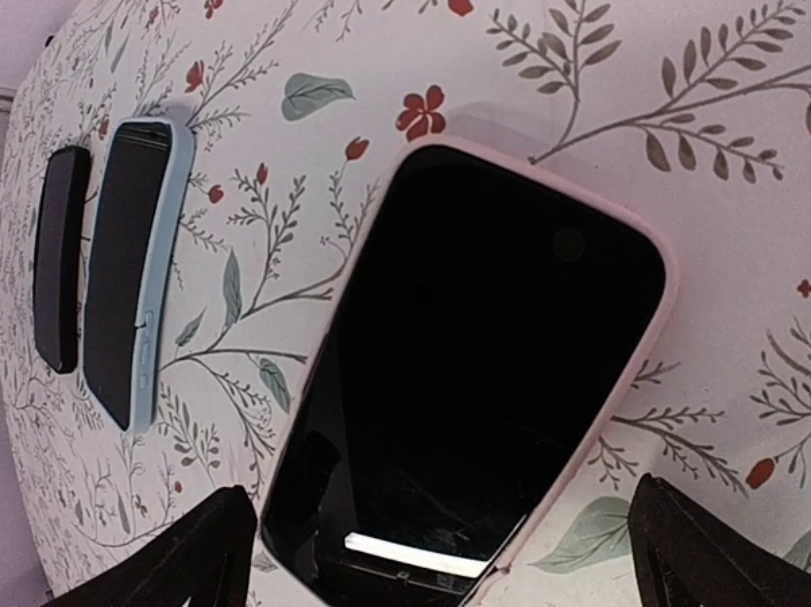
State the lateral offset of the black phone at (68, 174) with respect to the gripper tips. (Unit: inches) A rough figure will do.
9 in to the left to line up with the black phone at (68, 174).
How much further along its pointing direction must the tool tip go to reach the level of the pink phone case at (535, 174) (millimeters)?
37 mm from the fingertips.
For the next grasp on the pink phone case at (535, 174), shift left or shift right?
right
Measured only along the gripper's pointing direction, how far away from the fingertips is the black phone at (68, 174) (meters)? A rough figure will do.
I'd say 0.17 m.
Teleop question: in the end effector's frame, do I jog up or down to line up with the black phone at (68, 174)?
In the gripper's own frame, the vertical direction toward the black phone at (68, 174) is up.
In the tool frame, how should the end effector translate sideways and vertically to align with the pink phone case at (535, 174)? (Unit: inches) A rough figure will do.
To line the gripper up with the pink phone case at (535, 174) in its own frame, it should move 1 in to the right and 3 in up.
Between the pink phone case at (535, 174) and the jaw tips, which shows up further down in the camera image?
In the camera image, the jaw tips appear further down.
